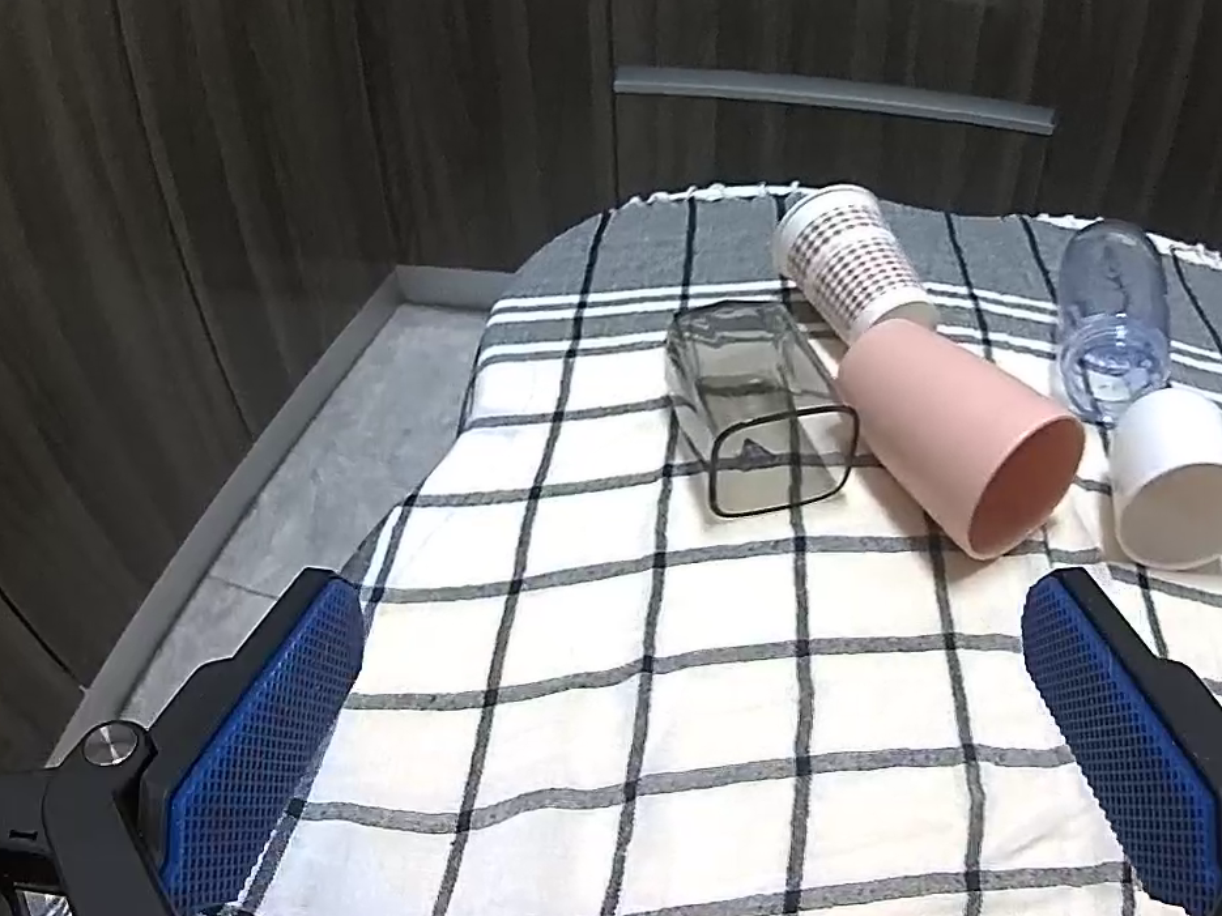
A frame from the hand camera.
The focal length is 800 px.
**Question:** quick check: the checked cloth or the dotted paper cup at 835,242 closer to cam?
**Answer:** checked cloth

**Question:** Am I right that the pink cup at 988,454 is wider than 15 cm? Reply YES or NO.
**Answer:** NO

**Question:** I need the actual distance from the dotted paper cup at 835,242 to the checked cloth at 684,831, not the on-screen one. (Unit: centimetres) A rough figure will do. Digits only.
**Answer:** 31

